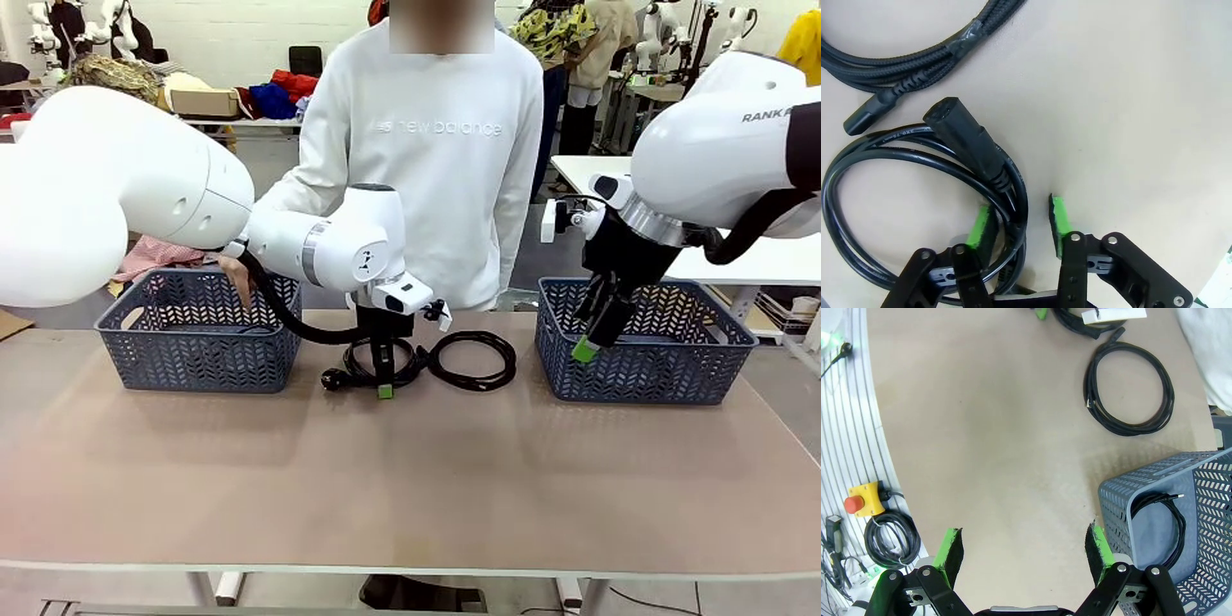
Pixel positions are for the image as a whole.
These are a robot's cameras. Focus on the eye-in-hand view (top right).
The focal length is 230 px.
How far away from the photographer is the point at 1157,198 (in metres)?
0.171

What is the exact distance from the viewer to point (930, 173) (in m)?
0.137

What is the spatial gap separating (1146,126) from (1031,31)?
97 millimetres

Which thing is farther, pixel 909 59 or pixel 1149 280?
pixel 909 59

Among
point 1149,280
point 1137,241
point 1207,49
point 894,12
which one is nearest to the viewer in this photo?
point 1149,280

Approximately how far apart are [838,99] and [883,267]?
141mm

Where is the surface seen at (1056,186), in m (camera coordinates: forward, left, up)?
(0.152, -0.019, -0.019)

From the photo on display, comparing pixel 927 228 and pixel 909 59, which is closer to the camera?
pixel 909 59

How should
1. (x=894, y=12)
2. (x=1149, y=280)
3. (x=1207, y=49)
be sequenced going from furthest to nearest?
(x=1207, y=49)
(x=894, y=12)
(x=1149, y=280)

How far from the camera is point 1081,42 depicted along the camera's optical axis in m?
0.120

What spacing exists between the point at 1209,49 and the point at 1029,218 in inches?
7.59

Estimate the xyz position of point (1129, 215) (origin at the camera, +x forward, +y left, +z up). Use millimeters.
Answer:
(173, -82, -47)

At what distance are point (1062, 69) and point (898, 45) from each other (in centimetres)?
9.5

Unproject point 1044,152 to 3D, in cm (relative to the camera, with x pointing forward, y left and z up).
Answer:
(14.2, -1.0, 0.3)

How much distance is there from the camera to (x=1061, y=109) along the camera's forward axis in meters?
0.133

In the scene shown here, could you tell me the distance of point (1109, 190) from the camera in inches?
6.28

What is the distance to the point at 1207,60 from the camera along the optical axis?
0.430ft

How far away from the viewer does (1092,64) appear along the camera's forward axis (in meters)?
0.125

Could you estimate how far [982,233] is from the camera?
11.9 cm

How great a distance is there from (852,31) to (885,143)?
2.94 inches

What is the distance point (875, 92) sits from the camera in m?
0.111

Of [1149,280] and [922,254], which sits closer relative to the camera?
[1149,280]

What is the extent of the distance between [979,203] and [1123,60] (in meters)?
0.130
